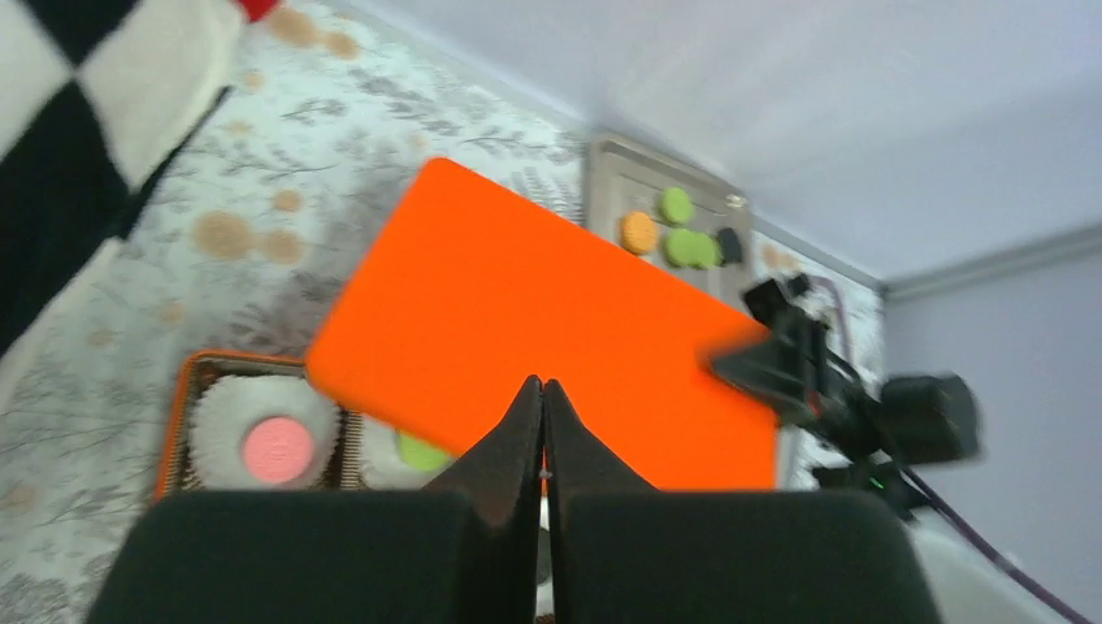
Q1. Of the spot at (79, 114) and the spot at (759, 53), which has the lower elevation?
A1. spot at (79, 114)

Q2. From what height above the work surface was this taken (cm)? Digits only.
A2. 44.9

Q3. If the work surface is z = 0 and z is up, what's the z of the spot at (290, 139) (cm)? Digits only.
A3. 0.0

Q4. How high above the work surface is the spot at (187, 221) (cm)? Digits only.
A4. 0.0

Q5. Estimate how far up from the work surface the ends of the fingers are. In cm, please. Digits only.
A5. 32.1

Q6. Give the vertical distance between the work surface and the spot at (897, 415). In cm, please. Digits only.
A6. 22.1

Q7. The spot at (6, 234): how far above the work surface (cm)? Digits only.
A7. 13.1

